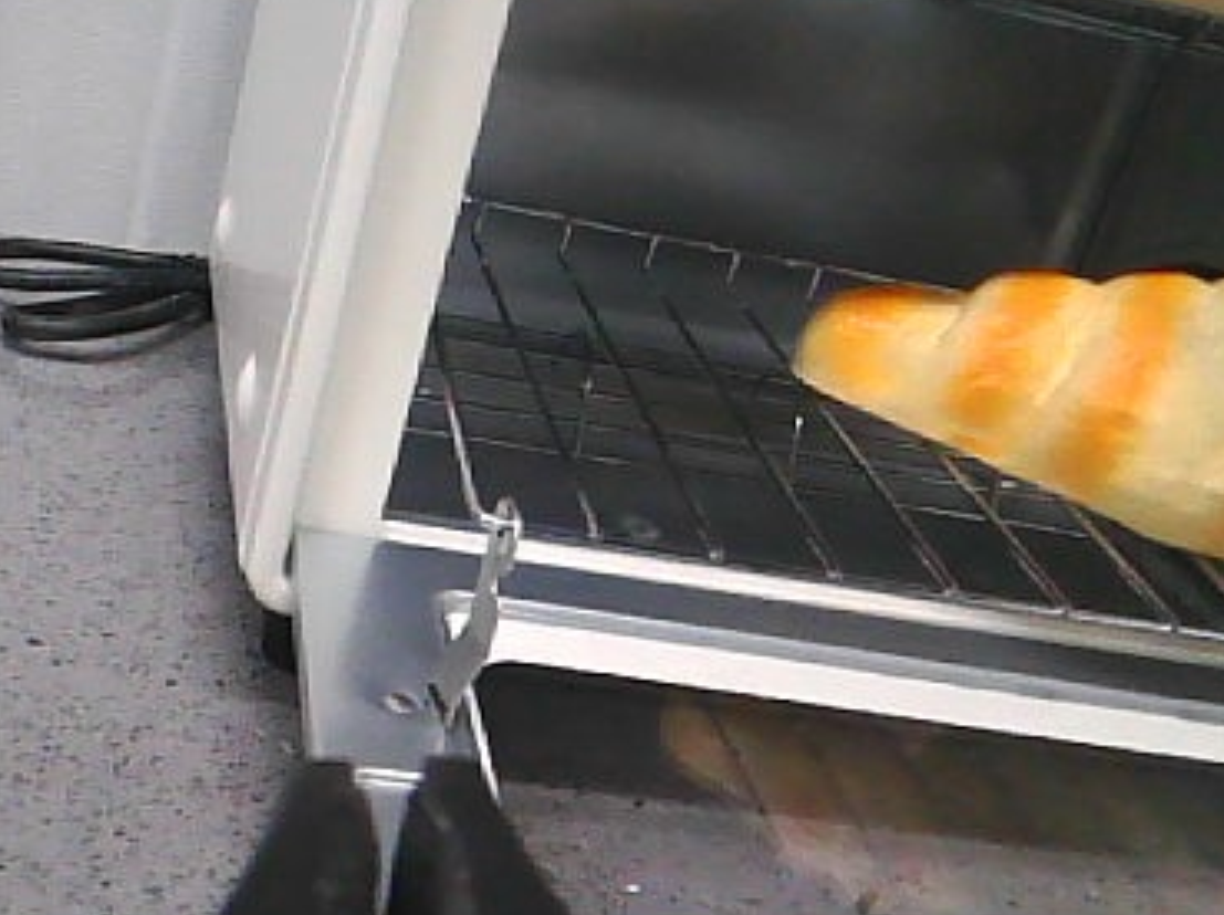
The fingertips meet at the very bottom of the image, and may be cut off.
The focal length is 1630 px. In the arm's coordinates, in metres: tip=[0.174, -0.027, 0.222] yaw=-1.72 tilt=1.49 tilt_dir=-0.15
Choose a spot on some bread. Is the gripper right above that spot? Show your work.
Bread: at (1205, 412)
Where the gripper would land: below the picture
Gap right in the picture: about 0.169 m
Gap up in the picture: about 0.203 m
Picture right, in the arm's axes = (cos(yaw), sin(yaw)) = (cos(-1.72), sin(-1.72)) = (-0.149, -0.989)
Picture up, in the arm's axes = (-sin(yaw), cos(yaw)) = (0.989, -0.149)
Move = gap right * picture right + gap up * picture up = 0.169 * (-0.149, -0.989) + 0.203 * (0.989, -0.149) = (0.176, -0.197) m
Target = tip + move = (0.174, -0.027) + (0.176, -0.197) = (0.350, -0.224) m
Distance to move = sqrt(0.176^2 + (-0.197)^2) = 0.264 m
Lined up (within 0.02 m)? 0.264 >= 0.02, so no
